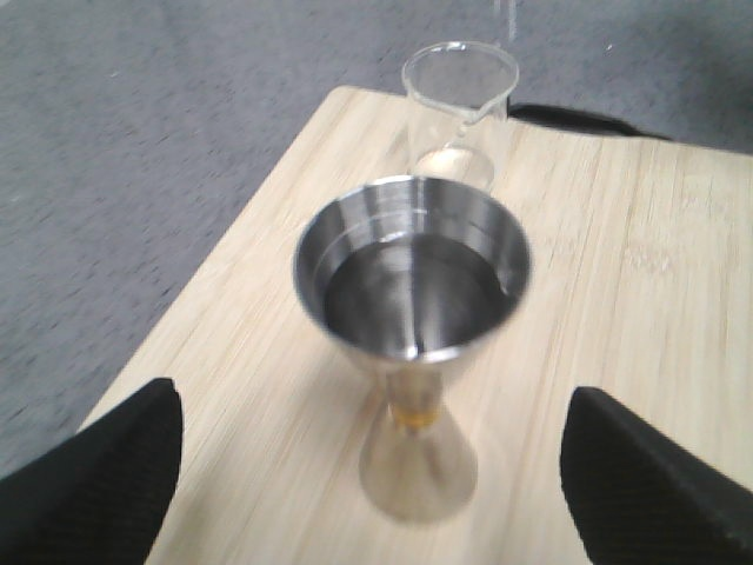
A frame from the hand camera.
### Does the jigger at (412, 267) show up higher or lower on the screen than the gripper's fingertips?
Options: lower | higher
higher

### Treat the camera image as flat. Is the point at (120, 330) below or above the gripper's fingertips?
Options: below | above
above

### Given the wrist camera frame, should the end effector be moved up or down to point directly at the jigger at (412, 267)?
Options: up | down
up

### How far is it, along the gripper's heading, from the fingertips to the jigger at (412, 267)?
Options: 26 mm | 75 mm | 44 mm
26 mm

